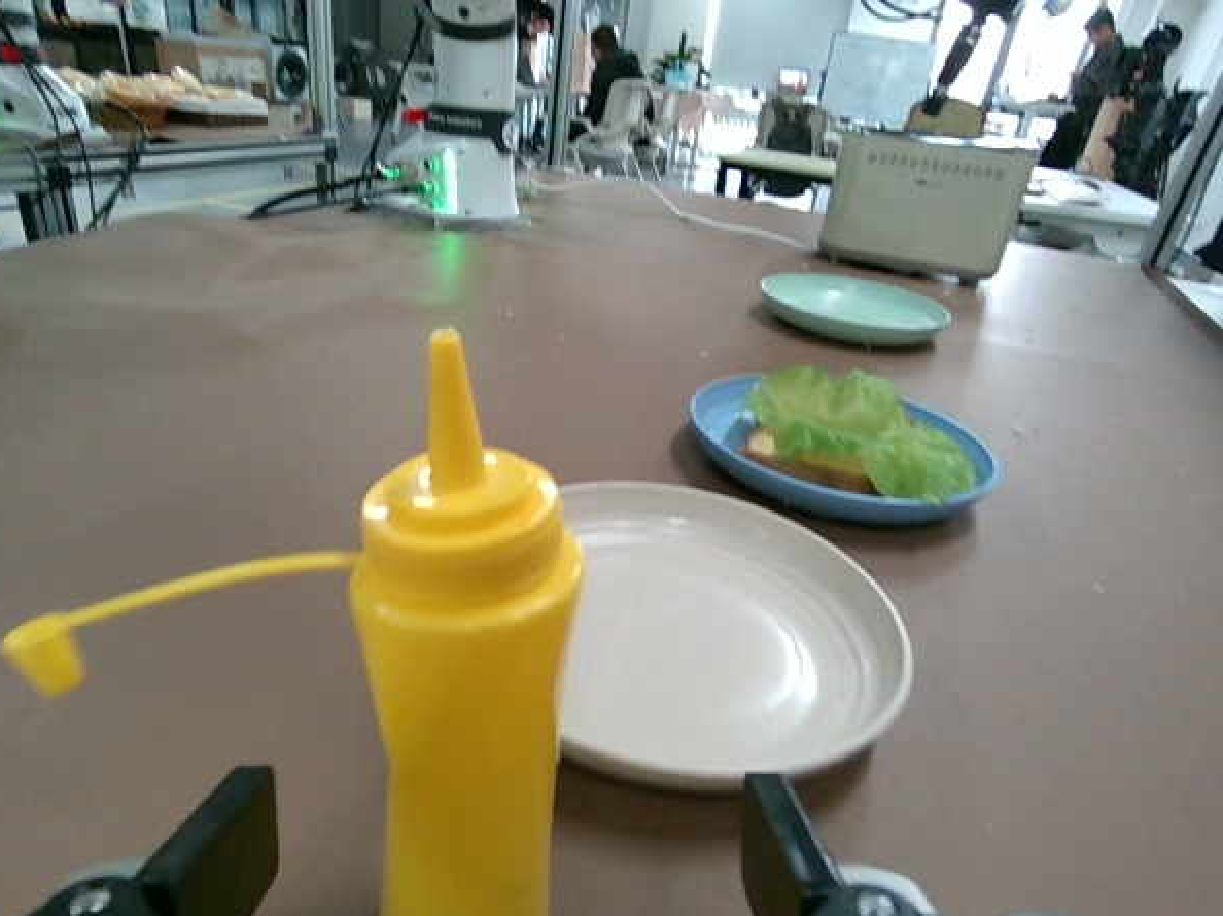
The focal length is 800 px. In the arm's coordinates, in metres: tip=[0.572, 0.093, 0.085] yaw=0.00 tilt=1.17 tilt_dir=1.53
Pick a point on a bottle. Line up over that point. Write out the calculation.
Bottle: pixel (466, 678)
Where the gripper would land: (517, 787)
Gap right in the picture ~ -0.011 m
Gap up in the picture ~ -0.006 m, after correcting for the viewing angle (in raw pixels, the point is above the landing spot)
Picture right, in the arm's axes = (cos(yaw), sin(yaw)) = (cos(0.00), sin(0.00)) = (1.000, 0.000)
Picture up, in the arm's axes = (-sin(yaw), cos(yaw)) = (0.000, 1.000)
Move = gap right * picture right + gap up * picture up = -0.011 * (1.000, 0.000) + (-0.006) * (0.000, 1.000) = (-0.011, -0.006) m
New position = tip + move = (0.572, 0.093) + (-0.011, -0.006) = (0.561, 0.087) m
Length of the move = sqrt((-0.011)**2 + (-0.006)**2) = 0.013 m
Lined up before the move (within 0.02 m)? 0.013 < 0.02, so yes
